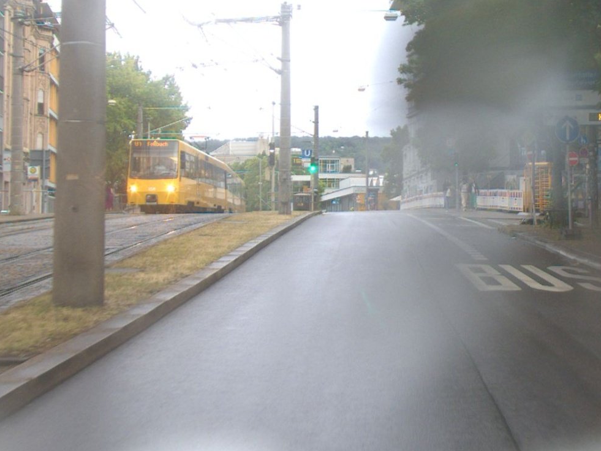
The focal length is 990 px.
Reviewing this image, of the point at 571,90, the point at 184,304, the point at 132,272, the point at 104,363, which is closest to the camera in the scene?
the point at 104,363

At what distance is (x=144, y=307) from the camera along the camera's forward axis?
990cm

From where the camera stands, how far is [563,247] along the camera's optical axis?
1961 centimetres

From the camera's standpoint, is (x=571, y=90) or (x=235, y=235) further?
(x=571, y=90)

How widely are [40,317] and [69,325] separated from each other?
17.7 inches

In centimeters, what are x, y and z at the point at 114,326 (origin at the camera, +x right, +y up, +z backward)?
(-159, -83, -875)

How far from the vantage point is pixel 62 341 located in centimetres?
800

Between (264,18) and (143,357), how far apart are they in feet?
101

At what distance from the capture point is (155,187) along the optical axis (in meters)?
47.5

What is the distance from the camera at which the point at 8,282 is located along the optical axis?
1315 cm

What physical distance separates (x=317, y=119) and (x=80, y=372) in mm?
58342

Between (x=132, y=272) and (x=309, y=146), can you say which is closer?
(x=132, y=272)

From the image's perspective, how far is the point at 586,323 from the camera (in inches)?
383

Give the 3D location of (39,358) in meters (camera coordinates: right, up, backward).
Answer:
(-1.84, -0.89, -7.26)

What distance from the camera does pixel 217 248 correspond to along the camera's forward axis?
17.0 meters

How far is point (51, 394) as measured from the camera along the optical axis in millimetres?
6892

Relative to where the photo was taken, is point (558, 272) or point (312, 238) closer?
point (558, 272)

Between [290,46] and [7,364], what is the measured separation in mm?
31352

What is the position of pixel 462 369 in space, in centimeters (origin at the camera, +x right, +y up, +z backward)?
(123, -104, -750)

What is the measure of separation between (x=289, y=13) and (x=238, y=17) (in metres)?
1.96

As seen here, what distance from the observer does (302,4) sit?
37.9 m

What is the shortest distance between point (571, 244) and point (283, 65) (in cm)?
2065

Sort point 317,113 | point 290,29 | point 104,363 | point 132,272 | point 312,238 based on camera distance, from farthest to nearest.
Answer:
point 317,113 → point 290,29 → point 312,238 → point 132,272 → point 104,363
